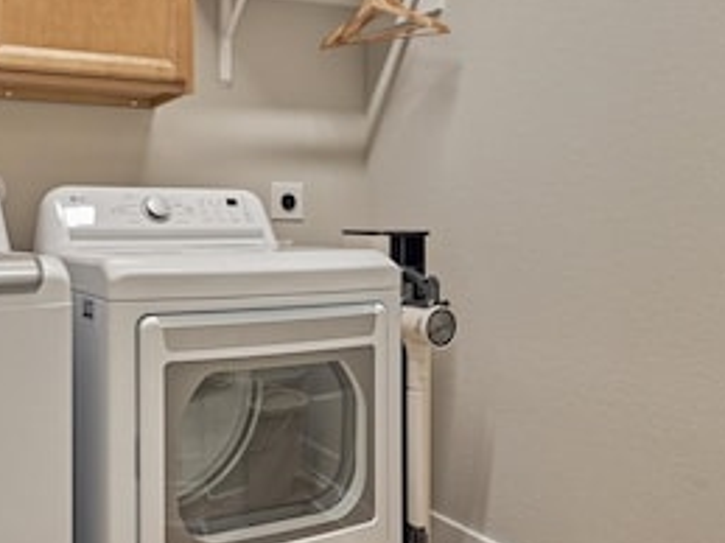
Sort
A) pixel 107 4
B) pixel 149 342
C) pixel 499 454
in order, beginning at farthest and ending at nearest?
pixel 499 454, pixel 107 4, pixel 149 342

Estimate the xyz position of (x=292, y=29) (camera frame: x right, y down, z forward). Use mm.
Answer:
(-253, -824, 2554)

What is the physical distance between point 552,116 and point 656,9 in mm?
343

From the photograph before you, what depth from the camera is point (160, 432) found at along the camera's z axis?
4.68ft

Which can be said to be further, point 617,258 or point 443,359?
point 443,359

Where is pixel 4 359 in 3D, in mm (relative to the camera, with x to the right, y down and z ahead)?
(-626, 154, 1246)

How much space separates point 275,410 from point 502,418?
811mm

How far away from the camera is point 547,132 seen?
6.85 ft

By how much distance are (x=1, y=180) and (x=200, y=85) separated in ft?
2.33

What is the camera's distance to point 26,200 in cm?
205

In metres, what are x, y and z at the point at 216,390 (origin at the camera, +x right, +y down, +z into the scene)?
(-0.31, 0.24, 1.58)

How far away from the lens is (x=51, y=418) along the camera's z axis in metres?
1.31

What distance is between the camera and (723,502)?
1.78 meters

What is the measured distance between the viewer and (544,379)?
2142mm

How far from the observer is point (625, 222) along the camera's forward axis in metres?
1.92

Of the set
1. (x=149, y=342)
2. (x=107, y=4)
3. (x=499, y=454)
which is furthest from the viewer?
(x=499, y=454)

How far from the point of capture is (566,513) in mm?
2100

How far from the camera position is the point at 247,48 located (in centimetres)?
246

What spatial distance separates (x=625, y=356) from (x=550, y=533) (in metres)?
0.53

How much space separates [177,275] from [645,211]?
1075mm

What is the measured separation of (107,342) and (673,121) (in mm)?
1295

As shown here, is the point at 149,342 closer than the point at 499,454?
Yes

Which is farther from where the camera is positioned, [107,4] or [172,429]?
[107,4]
